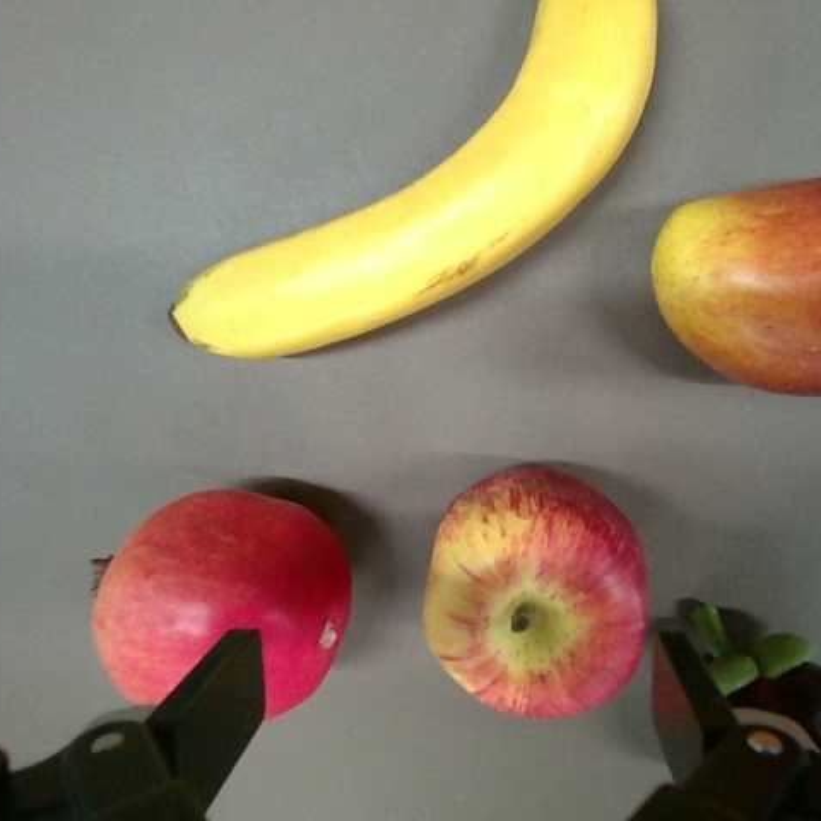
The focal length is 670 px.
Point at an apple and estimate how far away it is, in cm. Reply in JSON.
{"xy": [537, 590], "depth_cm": 18.7}
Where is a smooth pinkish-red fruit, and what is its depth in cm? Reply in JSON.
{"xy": [219, 597], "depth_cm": 19.1}
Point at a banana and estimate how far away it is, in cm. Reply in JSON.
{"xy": [443, 197], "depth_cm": 19.4}
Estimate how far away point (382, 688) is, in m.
0.266
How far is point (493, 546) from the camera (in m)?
0.185
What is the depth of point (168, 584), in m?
0.192
